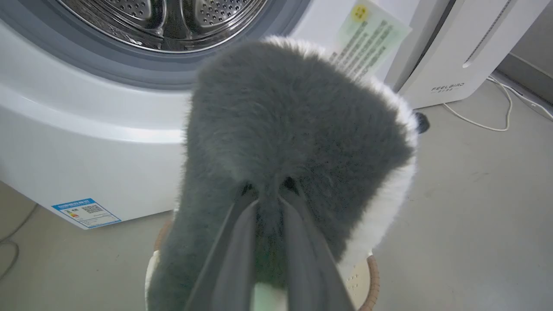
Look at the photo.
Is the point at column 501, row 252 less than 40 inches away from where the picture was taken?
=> Yes
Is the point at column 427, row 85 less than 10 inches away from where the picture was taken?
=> No
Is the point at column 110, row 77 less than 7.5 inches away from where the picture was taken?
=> No
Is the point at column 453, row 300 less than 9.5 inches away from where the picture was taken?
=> No
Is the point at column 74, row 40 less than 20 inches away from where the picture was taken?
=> Yes
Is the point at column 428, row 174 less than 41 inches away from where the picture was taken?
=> Yes
